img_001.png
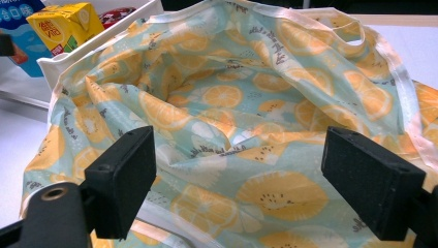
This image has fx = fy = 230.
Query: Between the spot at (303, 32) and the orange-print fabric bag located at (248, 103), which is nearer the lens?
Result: the spot at (303, 32)
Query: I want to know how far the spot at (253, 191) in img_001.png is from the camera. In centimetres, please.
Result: 12 centimeters
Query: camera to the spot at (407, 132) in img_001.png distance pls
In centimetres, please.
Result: 12 centimeters
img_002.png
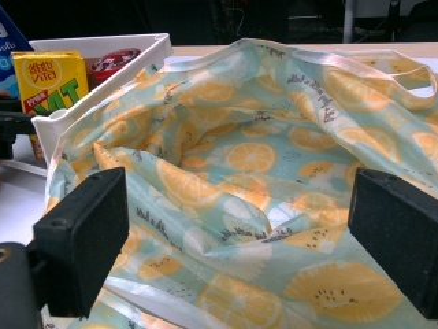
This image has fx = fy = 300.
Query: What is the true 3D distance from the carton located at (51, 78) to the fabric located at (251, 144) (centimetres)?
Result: 21 centimeters
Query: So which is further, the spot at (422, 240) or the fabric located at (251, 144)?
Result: the fabric located at (251, 144)
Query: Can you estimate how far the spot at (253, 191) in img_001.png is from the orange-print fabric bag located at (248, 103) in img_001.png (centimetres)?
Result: 15 centimeters
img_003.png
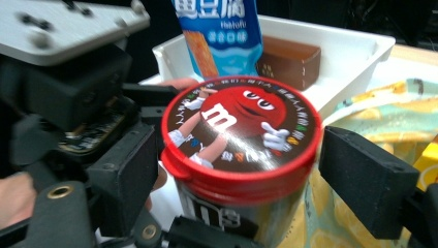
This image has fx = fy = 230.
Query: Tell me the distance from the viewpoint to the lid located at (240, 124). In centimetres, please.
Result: 10 centimeters
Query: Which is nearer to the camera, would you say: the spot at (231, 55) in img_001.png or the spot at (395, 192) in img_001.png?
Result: the spot at (395, 192) in img_001.png
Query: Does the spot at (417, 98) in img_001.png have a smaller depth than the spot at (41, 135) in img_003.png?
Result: nope
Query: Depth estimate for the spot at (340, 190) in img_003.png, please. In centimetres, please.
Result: 10 centimeters
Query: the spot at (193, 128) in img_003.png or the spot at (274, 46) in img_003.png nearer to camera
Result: the spot at (193, 128) in img_003.png
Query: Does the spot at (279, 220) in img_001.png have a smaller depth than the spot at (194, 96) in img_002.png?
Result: yep
